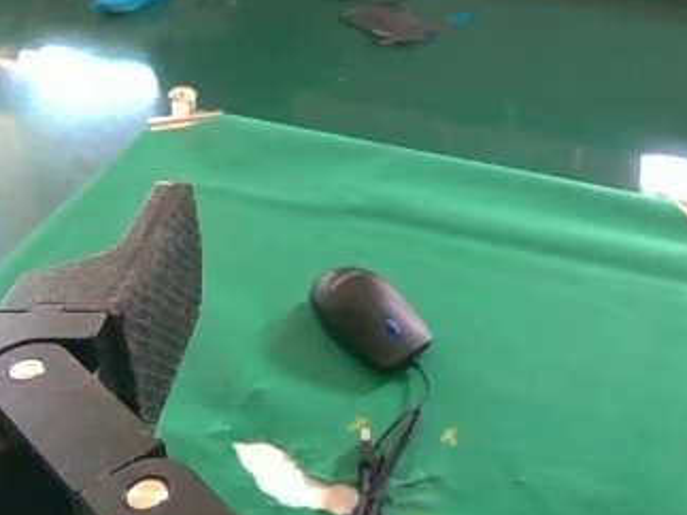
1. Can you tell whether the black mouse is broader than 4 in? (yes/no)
No.
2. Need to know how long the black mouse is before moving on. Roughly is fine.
Roughly 4 in.
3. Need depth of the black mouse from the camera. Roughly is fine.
Roughly 27 in.
